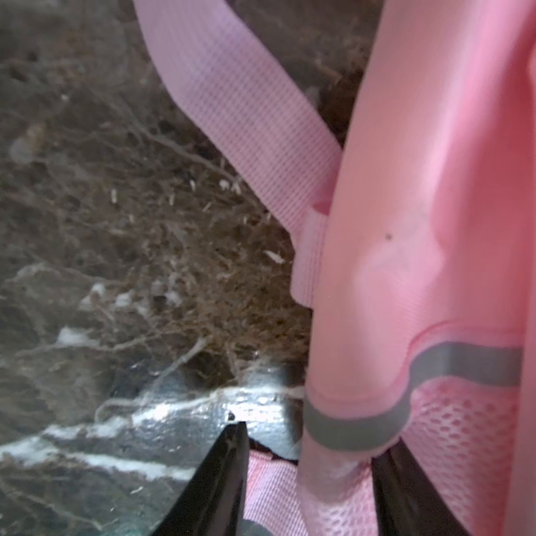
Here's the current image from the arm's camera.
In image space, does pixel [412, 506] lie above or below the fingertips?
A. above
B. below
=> B
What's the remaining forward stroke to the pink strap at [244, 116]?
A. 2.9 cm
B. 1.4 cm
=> A
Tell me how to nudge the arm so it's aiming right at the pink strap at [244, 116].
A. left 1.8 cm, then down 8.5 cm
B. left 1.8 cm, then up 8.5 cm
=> B
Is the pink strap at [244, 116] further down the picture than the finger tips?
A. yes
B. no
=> B
